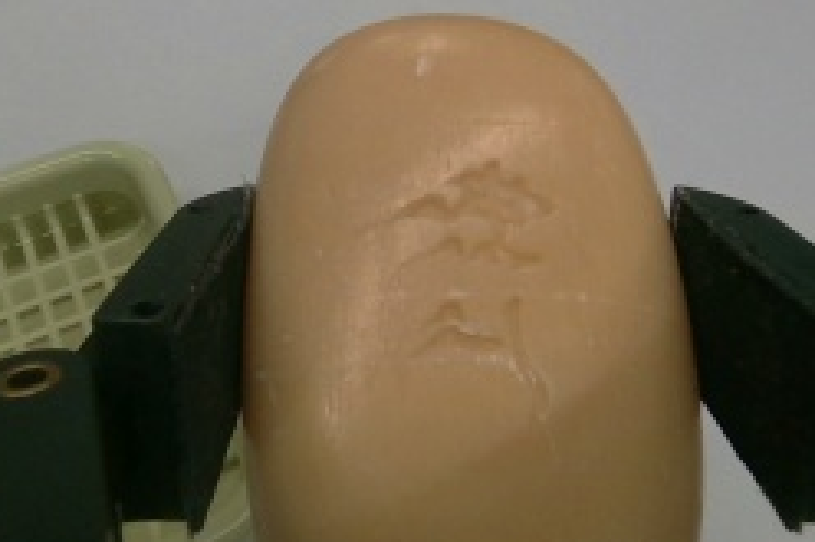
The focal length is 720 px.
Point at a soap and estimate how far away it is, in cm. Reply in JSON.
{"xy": [471, 451], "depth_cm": 7.2}
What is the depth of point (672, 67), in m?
0.29
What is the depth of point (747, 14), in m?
0.32
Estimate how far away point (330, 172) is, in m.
0.09
